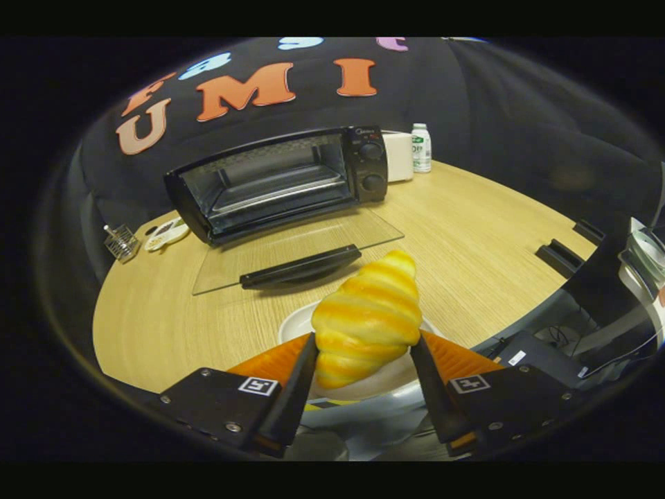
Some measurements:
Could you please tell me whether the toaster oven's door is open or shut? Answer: The toaster oven's door is open, lowered towards the table.
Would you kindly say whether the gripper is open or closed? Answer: Closed around the croissant.
The croissant located at 368,319 or the toaster oven located at 276,181: which one is farther away from the camera? Answer in a sentence. Answer: That's the toaster oven.
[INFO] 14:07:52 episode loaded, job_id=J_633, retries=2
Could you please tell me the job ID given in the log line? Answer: J_633
I'd like the distance from the camera to pixel 497,317. A rough figure will do. Tell me briefly. Answer: 180 mm or so.
Which one's nearer, pixel 391,276 or the white plate located at 296,326? Answer in a sentence. Answer: It looks like pixel 391,276 is nearer.
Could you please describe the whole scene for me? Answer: A black toaster oven sits on a light wooden table, with a white and green bottle beside it and a few small items off to the left. In the foreground there is a yellow croissant above a white plate, between the gripper's fingers. Colourful letters, including the word UMI, are fixed to the dark backdrop behind the table.
How big is the depth gap between the wooden table located at 470,242 and pixel 213,378? A rough figure will do. Tell me briefly. Answer: 222 mm.
